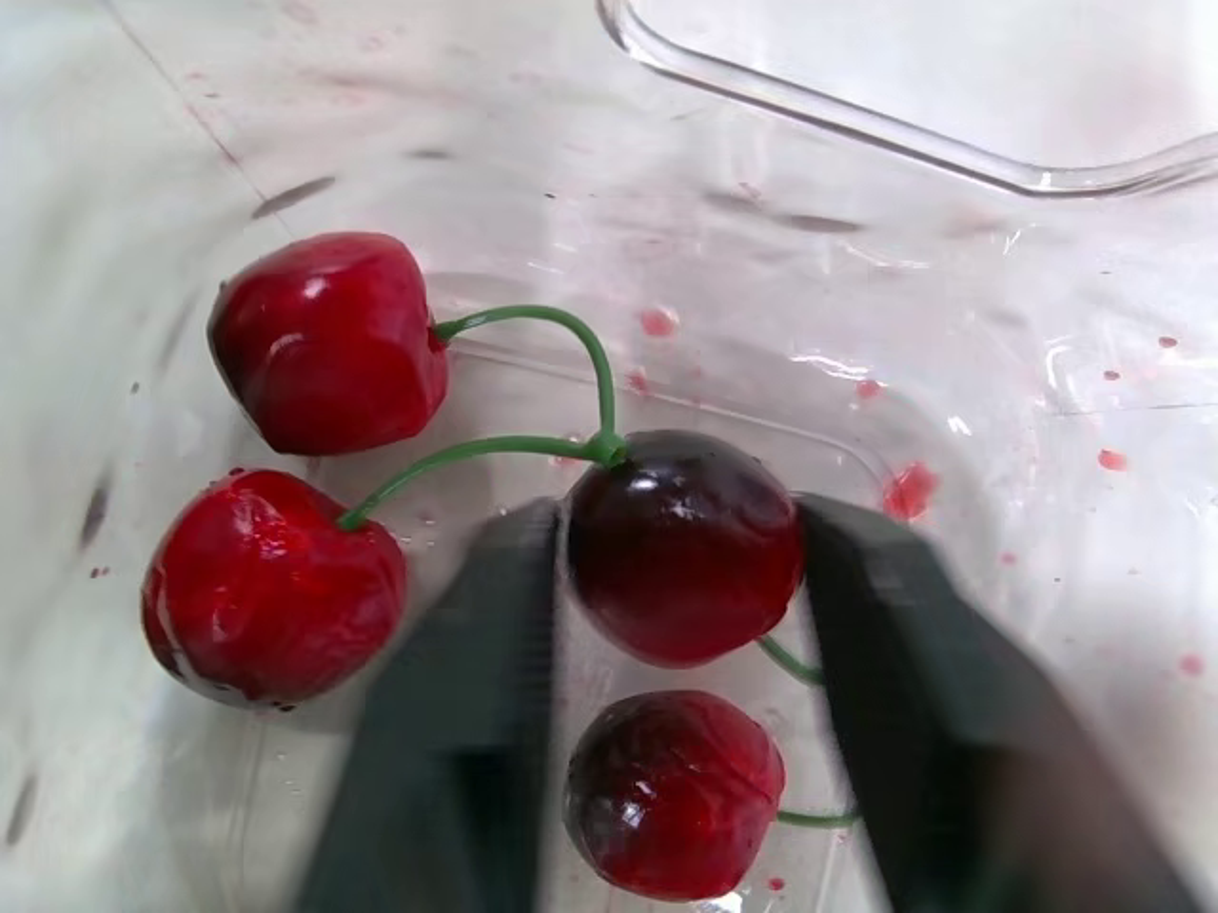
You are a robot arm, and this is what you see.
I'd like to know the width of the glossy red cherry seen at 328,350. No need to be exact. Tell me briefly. Something like 1 in.
